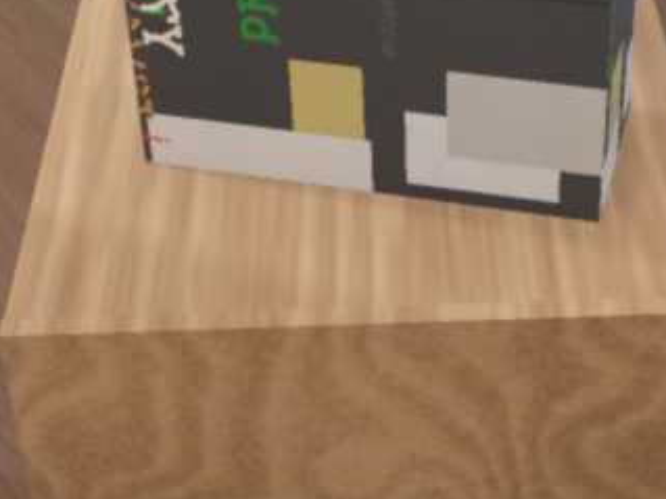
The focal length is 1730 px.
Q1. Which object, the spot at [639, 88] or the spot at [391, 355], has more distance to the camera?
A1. spot at [639, 88]

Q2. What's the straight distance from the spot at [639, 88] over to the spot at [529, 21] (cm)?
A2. 10.6

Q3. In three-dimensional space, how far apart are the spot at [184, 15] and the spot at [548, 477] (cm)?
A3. 17.8

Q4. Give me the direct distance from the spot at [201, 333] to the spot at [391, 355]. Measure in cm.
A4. 5.5

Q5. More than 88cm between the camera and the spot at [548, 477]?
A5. no

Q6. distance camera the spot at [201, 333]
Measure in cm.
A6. 49.3

